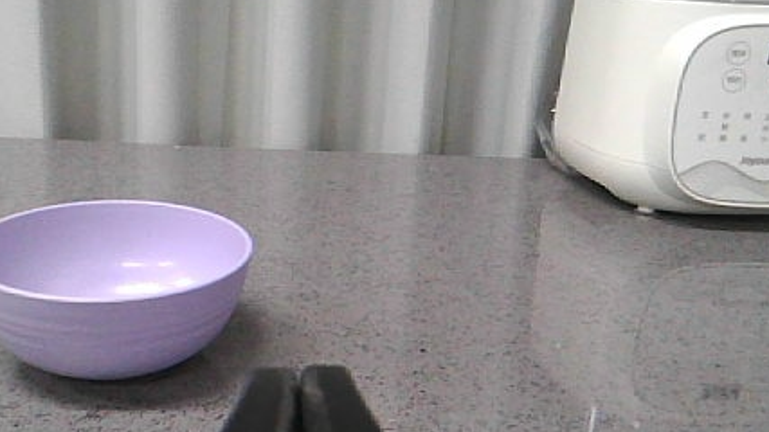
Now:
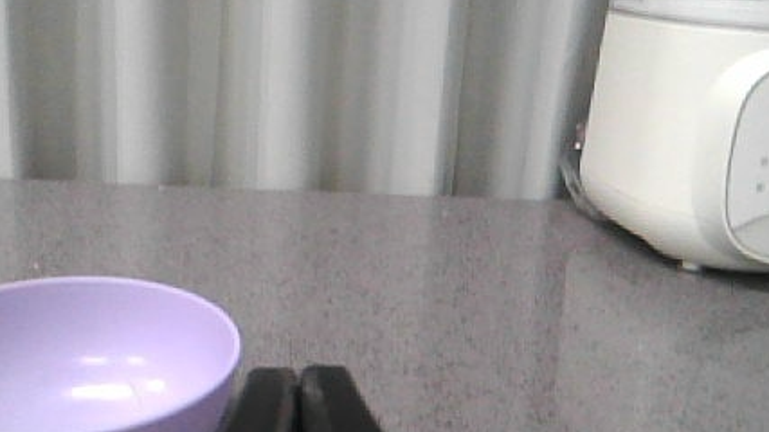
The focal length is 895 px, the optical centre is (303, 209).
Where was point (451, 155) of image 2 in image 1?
[438, 119]
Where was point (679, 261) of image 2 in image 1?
[635, 206]
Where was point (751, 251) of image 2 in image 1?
[695, 193]
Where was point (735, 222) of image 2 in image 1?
[680, 168]
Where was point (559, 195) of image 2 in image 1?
[535, 154]
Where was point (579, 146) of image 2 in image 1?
[553, 110]
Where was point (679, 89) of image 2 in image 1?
[634, 53]
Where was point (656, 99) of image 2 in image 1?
[614, 63]
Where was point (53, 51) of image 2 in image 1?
[78, 24]
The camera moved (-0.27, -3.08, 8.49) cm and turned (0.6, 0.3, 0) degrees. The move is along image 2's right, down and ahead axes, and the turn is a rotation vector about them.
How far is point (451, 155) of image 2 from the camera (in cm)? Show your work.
Same point in image 1: (438, 119)
Lens distortion: small
Corrected for the turn = (438, 119) rotated by (-0.6, -0.3, 0) degrees = (433, 129)
Shift in y = 129 − 155 = -26 px
Pixels from centre = 129 − 209 = -80 px
Depth = (focal length × move down − pixels from centre × move ahead) ÷ shift = (895 × (-3.08) − (-80) × 8.49) ÷ (-26) = (-2756.6 − (-679.2)) ÷ (-26) = -2077.4 ÷ (-26) = 79.9 cm
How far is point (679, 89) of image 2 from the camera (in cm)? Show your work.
Same point in image 1: (634, 53)
Lens distortion: small
Corrected for the turn = (634, 53) rotated by (-0.6, -0.3, 0) degrees = (628, 63)
Shift in x = 628 − 679 = -51 px
Pixels from centre = 628 − 303 = 325 px
Depth = (focal length × move right − pixels from centre × move ahead) ÷ shift = (895 × (-0.27) − 325 × 8.49) ÷ (-51) = (-241.65 − 2759.25) ÷ (-51) = -3000.9 ÷ (-51) = 58.8 cm
